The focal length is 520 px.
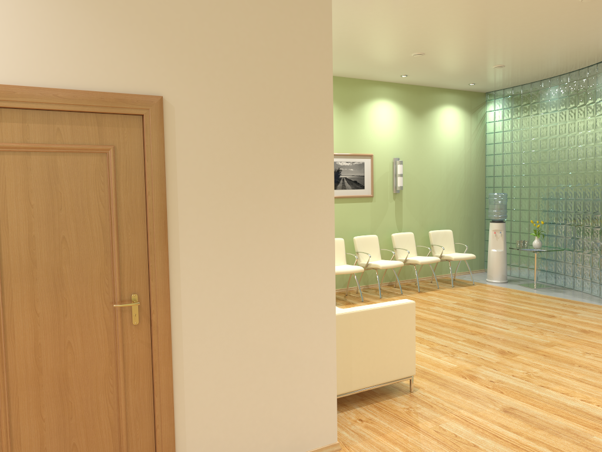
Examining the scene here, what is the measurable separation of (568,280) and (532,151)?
7.30ft

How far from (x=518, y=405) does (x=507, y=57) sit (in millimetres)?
4889

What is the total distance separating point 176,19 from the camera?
2.64 metres

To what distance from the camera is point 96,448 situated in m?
2.56

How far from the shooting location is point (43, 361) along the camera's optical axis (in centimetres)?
242

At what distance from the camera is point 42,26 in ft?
7.67

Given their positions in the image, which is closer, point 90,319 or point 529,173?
point 90,319

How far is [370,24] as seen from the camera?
216 inches

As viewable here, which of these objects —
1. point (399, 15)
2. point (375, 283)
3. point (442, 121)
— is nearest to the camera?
point (399, 15)

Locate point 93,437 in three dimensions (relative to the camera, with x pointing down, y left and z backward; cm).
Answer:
(103, 102, -255)

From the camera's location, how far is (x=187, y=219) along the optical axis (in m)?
2.72

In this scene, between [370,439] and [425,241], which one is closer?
[370,439]

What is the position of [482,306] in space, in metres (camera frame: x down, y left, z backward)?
(1.10, -2.46, -7.08)

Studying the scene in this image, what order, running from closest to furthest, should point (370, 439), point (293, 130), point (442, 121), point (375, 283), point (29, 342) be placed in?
point (29, 342) < point (293, 130) < point (370, 439) < point (375, 283) < point (442, 121)

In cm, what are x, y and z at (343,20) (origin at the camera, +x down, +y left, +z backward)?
(-210, -43, -533)

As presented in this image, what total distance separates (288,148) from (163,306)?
1.12 metres

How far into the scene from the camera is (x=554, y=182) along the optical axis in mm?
8425

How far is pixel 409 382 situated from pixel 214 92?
294 cm

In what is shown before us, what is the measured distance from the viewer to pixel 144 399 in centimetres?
267

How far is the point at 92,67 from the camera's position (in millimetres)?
2451

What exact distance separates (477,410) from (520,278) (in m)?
5.92

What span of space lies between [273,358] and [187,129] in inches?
54.2

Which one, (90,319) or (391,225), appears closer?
(90,319)
